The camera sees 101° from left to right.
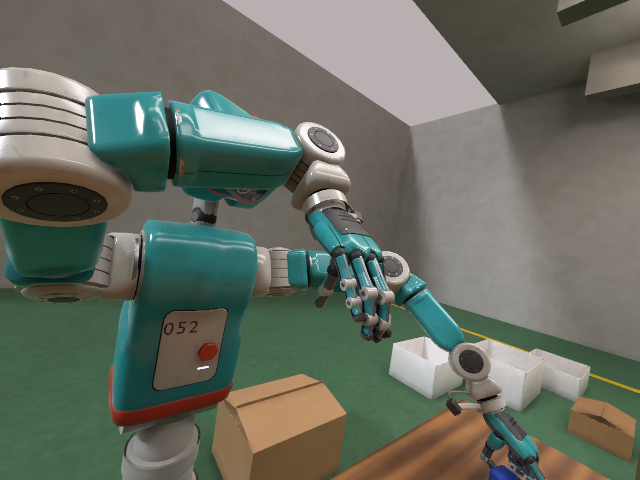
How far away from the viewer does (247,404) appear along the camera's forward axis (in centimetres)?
118.9

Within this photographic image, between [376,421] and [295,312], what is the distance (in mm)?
2224

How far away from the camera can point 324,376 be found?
7.162 ft

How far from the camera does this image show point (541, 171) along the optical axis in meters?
5.08

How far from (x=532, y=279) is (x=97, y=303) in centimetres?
686.0

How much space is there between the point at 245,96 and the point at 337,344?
424.5 cm

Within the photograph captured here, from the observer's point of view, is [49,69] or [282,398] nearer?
[282,398]

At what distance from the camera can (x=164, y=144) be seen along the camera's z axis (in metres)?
0.18

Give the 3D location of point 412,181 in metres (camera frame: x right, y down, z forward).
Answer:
(2.535, -1.603, 7.256)

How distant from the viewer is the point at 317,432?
47.26 inches

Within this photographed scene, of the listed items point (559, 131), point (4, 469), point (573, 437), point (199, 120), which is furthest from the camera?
point (559, 131)

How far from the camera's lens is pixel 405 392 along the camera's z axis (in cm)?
212.4

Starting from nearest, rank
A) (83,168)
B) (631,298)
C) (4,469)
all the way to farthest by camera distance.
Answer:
1. (83,168)
2. (4,469)
3. (631,298)

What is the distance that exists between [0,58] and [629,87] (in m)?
7.97

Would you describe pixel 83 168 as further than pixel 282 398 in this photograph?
No

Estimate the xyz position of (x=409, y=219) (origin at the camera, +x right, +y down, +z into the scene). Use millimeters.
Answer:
(2434, -558, 7200)

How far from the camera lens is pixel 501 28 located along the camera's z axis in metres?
3.88

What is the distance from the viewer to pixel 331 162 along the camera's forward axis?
258 millimetres

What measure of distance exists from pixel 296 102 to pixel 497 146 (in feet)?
14.37

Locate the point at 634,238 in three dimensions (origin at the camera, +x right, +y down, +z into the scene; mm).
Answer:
(4864, -23, 4095)

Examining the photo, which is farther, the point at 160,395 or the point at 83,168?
the point at 160,395

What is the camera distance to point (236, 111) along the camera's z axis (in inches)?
14.34

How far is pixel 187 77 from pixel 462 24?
13.695ft
